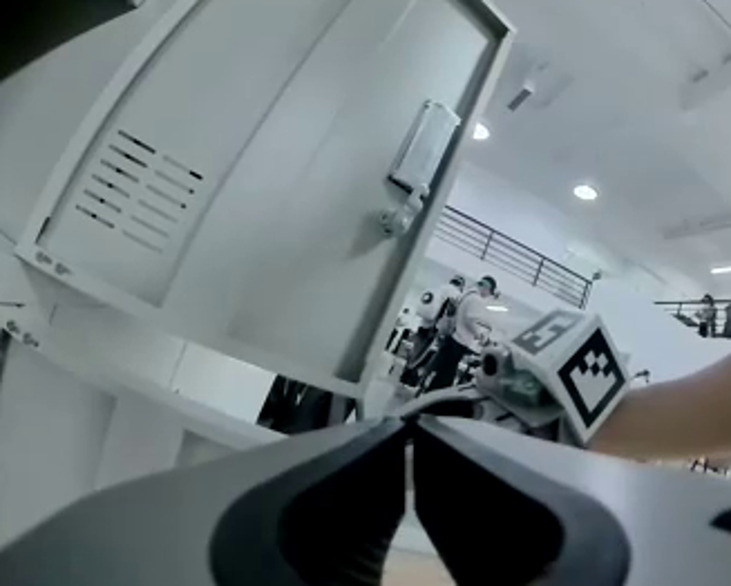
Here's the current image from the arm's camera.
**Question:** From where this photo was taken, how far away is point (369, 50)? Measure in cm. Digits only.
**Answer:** 23.6

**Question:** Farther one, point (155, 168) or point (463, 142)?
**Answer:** point (463, 142)

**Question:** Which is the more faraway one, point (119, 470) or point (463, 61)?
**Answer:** point (463, 61)

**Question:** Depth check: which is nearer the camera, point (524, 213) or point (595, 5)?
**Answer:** point (595, 5)

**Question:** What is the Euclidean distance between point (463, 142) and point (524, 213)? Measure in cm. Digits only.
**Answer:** 576.2

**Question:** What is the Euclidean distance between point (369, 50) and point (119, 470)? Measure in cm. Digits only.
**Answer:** 35.1

